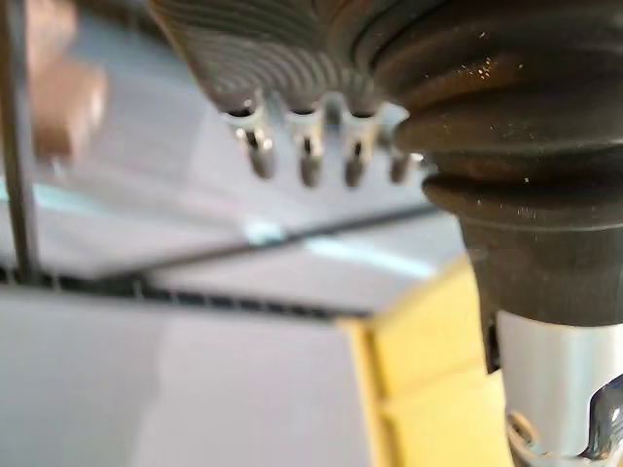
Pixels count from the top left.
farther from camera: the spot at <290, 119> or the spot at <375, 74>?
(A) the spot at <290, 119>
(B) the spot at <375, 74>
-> (A) the spot at <290, 119>
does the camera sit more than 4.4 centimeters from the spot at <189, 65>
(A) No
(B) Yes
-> (B) Yes
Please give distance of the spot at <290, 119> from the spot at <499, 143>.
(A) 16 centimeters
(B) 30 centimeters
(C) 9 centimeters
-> (C) 9 centimeters
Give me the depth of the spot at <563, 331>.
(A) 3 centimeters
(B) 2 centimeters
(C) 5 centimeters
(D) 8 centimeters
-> (D) 8 centimeters
